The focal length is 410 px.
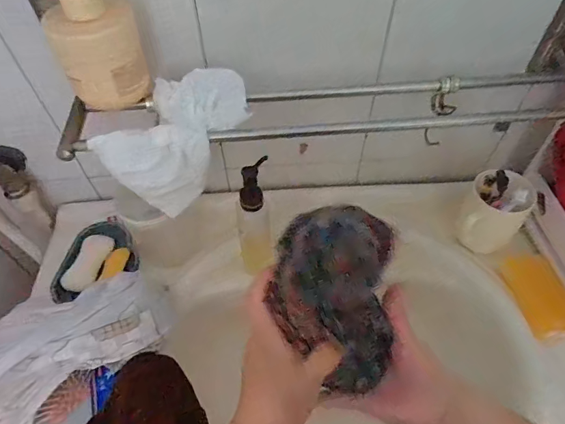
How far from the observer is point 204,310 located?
53.3cm

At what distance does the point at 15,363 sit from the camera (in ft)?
1.375

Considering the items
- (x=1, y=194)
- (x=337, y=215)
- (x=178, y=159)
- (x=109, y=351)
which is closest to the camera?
(x=337, y=215)

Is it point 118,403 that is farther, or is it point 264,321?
point 118,403

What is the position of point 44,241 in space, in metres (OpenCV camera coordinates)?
(-0.353, 0.043, 0.609)

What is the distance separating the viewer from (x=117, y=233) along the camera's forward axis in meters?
0.584

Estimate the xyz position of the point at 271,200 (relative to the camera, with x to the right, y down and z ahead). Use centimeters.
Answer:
(-1.7, -1.7, 62.7)

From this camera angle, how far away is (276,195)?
0.627 metres

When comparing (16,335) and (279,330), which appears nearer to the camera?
(279,330)

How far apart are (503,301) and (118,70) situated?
0.530m

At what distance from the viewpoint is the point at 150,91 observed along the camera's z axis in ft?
1.378

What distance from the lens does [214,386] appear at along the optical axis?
1.639 feet

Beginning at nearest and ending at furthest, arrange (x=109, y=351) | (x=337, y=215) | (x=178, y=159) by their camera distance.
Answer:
(x=337, y=215) < (x=178, y=159) < (x=109, y=351)

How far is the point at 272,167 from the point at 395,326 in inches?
12.84

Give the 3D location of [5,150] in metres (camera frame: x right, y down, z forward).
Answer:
(-0.367, -0.082, 0.544)

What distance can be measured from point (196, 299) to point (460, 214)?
0.379m

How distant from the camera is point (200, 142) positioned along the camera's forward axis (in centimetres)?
39.9

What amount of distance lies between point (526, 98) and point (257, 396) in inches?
19.86

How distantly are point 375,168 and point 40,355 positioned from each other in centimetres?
48.6

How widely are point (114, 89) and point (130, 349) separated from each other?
27.8 centimetres

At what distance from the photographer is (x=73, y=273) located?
53.5 centimetres

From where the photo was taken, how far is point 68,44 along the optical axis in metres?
0.361

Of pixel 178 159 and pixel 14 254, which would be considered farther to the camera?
pixel 14 254
